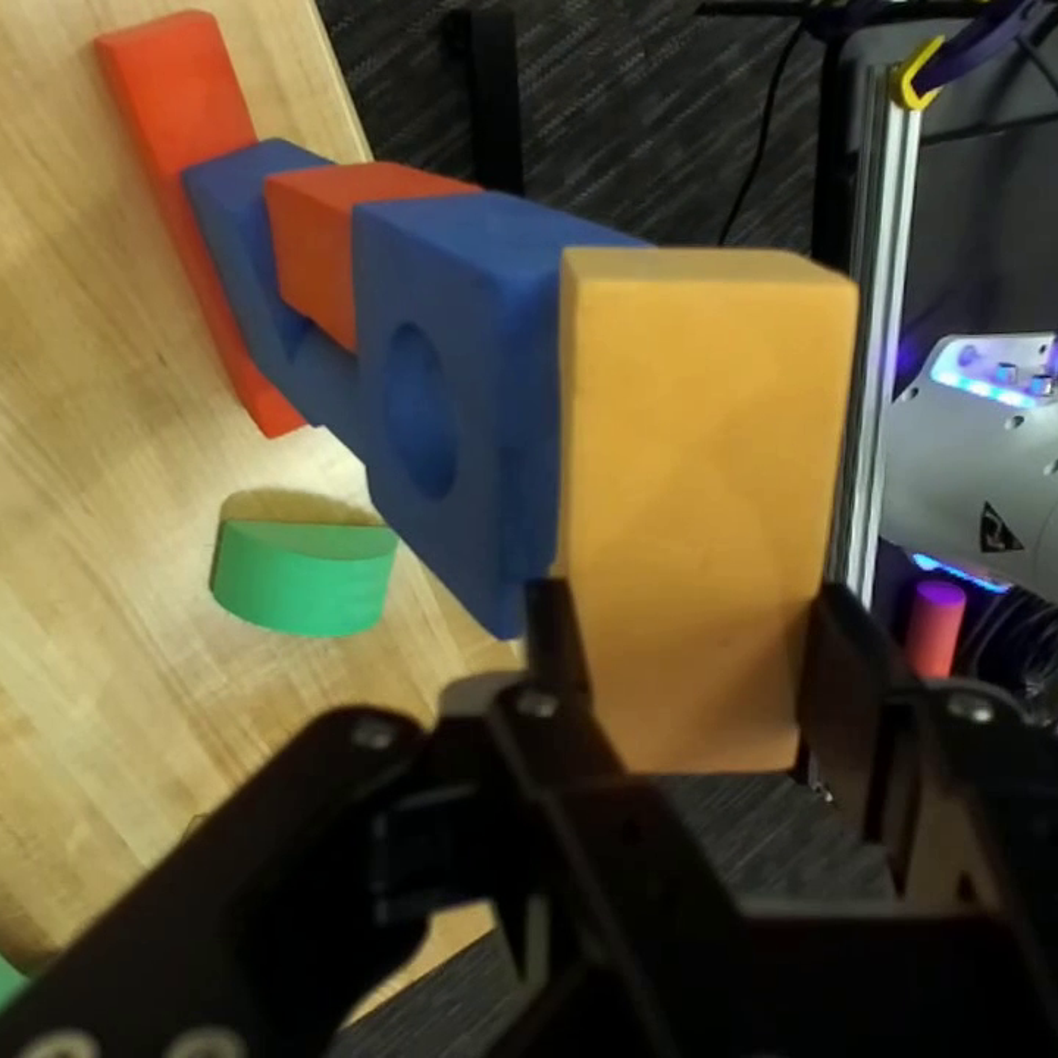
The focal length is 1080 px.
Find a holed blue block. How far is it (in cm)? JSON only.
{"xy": [494, 388], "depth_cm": 19.5}
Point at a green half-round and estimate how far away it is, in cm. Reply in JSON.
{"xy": [307, 582], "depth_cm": 46.0}
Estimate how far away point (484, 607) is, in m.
0.22
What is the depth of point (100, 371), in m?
0.43
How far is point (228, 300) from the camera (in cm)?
39.6
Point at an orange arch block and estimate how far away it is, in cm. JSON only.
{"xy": [707, 470], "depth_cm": 16.5}
